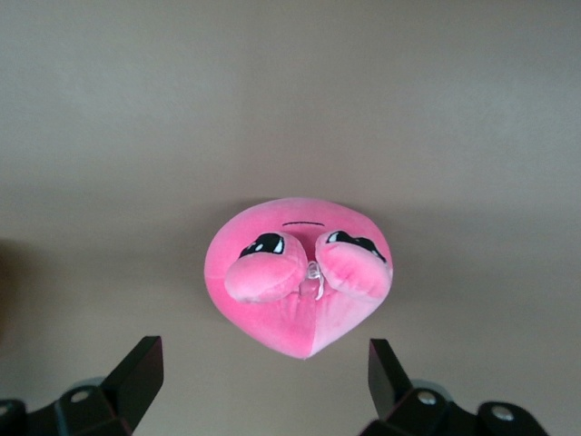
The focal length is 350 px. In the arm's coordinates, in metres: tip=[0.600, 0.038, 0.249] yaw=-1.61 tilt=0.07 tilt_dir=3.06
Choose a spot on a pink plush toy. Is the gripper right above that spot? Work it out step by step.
Pink plush toy: at (290, 263)
Where the gripper would land: (274, 299)
Offset right in the picture: about 0.010 m
Offset up in the picture: about 0.021 m
Picture right, in the arm's axes = (cos(yaw), sin(yaw)) = (cos(-1.61), sin(-1.61)) = (-0.039, -0.999)
Picture up, in the arm's axes = (-sin(yaw), cos(yaw)) = (0.999, -0.039)
Move = offset right * picture right + offset up * picture up = 0.010 * (-0.039, -0.999) + 0.021 * (0.999, -0.039) = (0.021, -0.011) m
Target = tip + move = (0.600, 0.038) + (0.021, -0.011) = (0.621, 0.027) m
Distance to move = sqrt(0.021^2 + (-0.011)^2) = 0.024 m
Lined up (within 0.02 m)? 0.024 >= 0.02, so no
